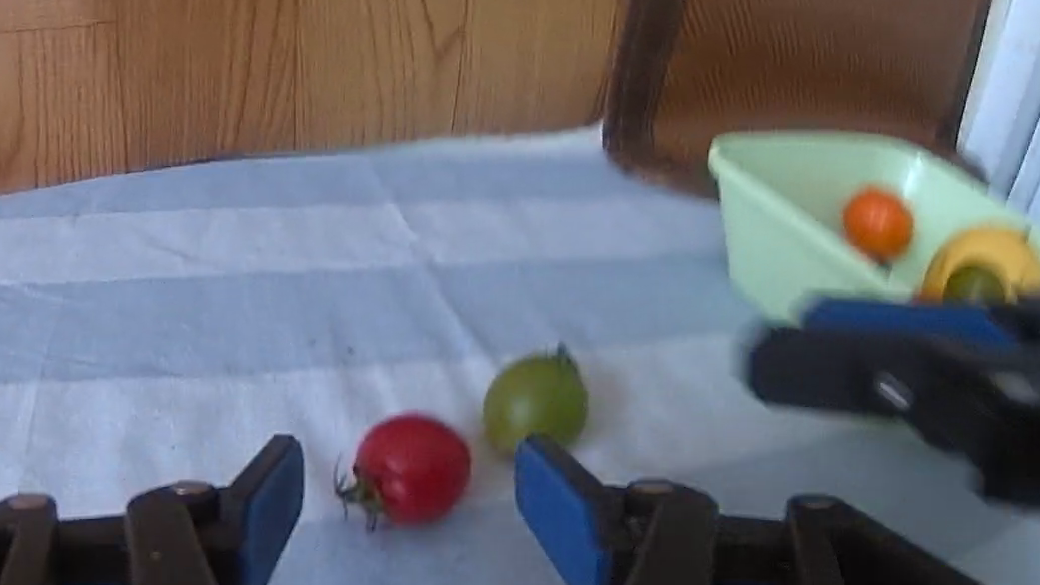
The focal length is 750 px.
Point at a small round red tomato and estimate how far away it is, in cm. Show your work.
Position in the image: (413, 469)
Edges: (386, 419), (449, 512)
Span in pixels = √((449 − 386)² + (512 − 419)²) = 112 px
Actual span ≈ 2.8 cm
Depth = focal length × actual span / span in pixels = 750 × 2.8 / 112 = 18.8 cm
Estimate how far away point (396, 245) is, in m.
0.31
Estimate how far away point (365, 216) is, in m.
0.33
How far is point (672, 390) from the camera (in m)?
0.24
